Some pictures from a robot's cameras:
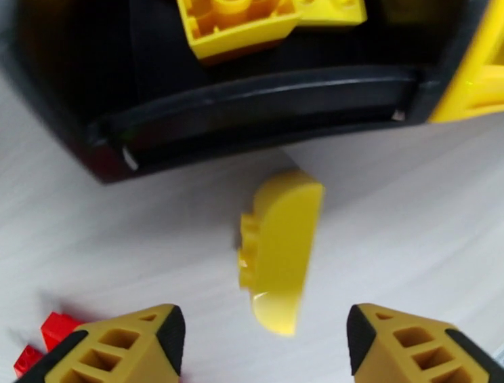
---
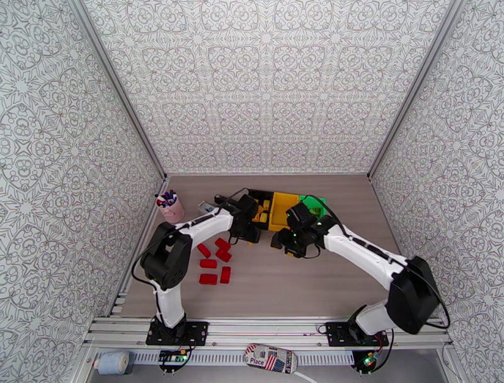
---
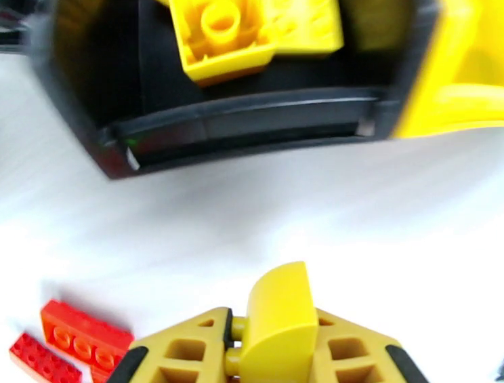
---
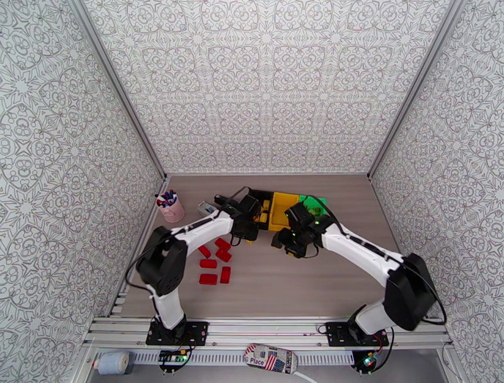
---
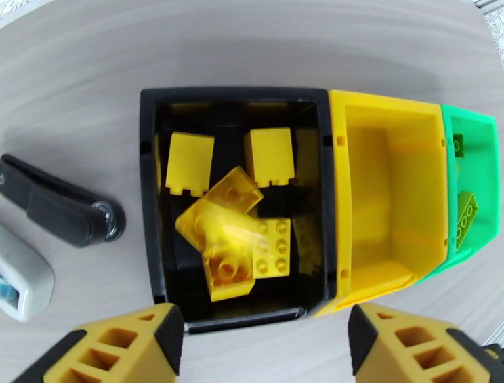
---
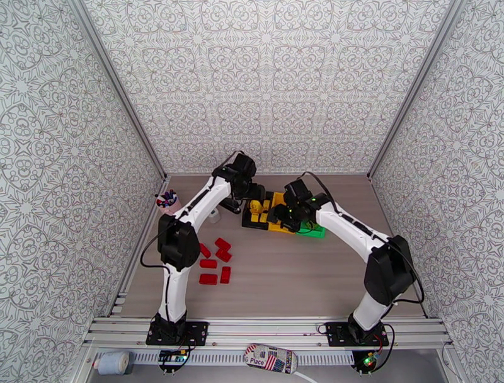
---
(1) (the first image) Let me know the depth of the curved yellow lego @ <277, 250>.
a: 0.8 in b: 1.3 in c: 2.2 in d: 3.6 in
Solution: d
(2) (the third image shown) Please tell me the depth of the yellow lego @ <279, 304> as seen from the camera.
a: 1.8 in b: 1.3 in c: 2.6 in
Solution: c
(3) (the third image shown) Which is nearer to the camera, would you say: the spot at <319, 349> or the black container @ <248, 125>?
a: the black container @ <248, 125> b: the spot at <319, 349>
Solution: b
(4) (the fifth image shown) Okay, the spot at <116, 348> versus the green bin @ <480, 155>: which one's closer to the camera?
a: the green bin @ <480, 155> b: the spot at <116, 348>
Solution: b
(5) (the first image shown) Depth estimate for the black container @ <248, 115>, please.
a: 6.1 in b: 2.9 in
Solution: b
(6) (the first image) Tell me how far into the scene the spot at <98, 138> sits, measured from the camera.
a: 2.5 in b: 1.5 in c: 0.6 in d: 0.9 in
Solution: a
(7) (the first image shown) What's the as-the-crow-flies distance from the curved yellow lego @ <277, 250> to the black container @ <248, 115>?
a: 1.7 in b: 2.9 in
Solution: a
